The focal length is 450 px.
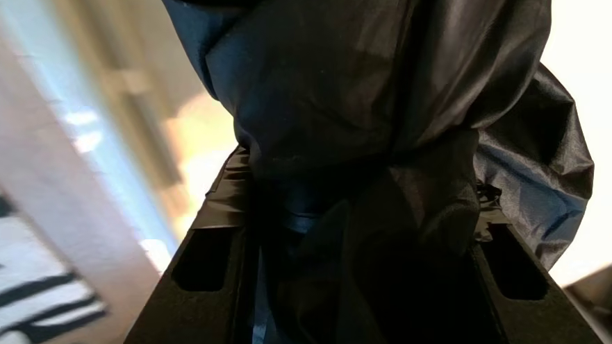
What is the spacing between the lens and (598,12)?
0.901ft

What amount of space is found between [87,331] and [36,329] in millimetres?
93

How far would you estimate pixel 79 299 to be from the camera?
2.689ft

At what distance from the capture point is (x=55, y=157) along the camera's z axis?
638 millimetres

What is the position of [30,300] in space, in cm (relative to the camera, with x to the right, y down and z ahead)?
(-48.1, 22.5, 77.0)

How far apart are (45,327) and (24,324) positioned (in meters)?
0.037

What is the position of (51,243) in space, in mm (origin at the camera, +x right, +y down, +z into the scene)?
(-414, 116, 718)

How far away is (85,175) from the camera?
0.677 metres

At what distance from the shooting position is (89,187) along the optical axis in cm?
68.9

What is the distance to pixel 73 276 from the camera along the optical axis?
2.560 feet

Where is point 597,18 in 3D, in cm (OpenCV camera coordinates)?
(18.1, -9.5, 27.8)

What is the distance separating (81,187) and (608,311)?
869 mm

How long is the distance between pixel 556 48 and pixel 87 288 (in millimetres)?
823

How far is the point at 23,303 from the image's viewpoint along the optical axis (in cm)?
76.8

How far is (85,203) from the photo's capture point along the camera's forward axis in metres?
0.703

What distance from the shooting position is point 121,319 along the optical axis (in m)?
0.900
